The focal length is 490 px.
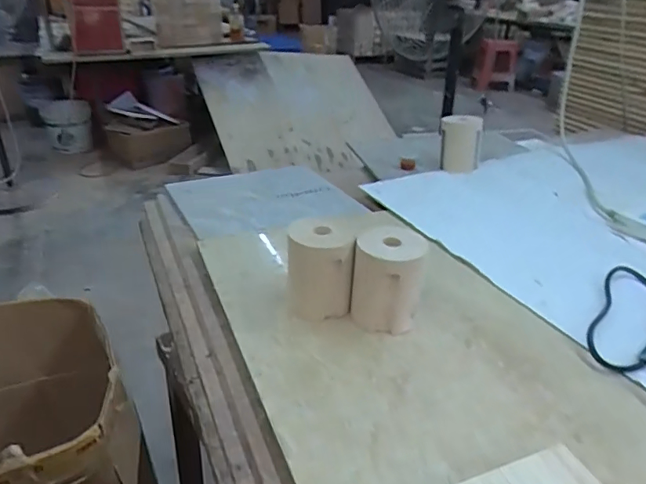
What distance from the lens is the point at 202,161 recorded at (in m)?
2.860

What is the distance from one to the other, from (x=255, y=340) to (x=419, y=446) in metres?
0.209

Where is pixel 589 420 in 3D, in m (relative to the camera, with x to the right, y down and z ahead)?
(0.247, 0.166, 0.453)

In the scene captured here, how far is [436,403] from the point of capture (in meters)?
0.465

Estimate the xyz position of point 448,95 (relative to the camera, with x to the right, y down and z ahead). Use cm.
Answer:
(37.9, -44.3, 146.9)

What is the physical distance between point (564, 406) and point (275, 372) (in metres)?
0.283

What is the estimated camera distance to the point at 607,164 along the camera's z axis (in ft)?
3.573

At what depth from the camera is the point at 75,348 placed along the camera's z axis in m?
0.657

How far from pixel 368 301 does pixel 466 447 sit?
18.0 cm

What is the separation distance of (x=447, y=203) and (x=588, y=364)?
51.4 cm

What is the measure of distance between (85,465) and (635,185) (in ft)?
3.728

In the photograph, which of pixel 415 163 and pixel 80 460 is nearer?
pixel 80 460

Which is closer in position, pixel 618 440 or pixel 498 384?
pixel 618 440

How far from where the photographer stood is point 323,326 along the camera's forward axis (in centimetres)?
55.8

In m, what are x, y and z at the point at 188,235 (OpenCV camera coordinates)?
(-0.212, -0.011, 0.770)

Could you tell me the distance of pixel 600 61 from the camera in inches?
44.65

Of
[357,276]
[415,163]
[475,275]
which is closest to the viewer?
[357,276]

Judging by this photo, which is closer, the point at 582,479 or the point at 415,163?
the point at 582,479

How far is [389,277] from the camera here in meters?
0.515

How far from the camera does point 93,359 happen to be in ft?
2.213

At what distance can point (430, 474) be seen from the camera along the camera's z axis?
406mm

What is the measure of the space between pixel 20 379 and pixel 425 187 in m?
0.735

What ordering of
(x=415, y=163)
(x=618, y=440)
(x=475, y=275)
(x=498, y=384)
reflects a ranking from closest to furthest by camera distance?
1. (x=618, y=440)
2. (x=498, y=384)
3. (x=475, y=275)
4. (x=415, y=163)
